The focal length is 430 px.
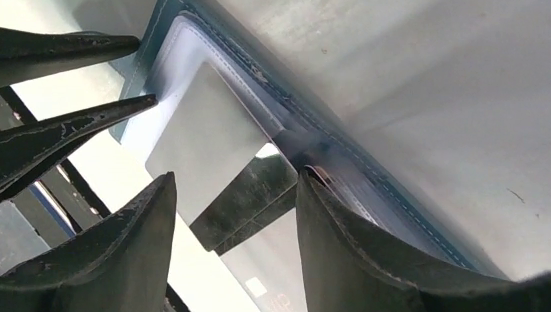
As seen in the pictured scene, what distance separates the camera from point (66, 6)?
7.24 inches

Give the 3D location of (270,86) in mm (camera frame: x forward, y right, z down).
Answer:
(149, -2, -24)

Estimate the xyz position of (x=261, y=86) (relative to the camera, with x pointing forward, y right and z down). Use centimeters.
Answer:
(14.9, -0.5, -2.4)

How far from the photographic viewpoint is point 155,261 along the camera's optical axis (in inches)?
4.28

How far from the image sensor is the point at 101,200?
0.277 m

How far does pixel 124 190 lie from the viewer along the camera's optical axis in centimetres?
25.2

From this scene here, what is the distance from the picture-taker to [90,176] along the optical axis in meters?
0.265

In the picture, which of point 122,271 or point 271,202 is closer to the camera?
point 122,271

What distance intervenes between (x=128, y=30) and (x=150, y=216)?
0.332 ft

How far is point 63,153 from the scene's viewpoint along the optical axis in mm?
162

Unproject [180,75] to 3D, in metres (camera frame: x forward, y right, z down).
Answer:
(0.161, -0.036, -0.031)

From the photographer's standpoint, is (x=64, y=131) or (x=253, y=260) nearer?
(x=64, y=131)

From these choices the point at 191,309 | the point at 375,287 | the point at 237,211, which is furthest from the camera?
the point at 191,309

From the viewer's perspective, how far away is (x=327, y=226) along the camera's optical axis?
10.1 centimetres

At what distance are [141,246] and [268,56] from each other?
0.080 meters

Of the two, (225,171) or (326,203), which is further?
(225,171)

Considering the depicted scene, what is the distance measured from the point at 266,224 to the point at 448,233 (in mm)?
67

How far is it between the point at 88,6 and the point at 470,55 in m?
0.150

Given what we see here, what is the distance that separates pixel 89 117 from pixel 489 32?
4.96 inches

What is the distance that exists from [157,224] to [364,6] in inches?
3.21

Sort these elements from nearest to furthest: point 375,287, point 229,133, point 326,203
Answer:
point 375,287 → point 326,203 → point 229,133

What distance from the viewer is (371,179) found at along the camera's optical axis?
150mm

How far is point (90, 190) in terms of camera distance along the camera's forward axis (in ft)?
0.909
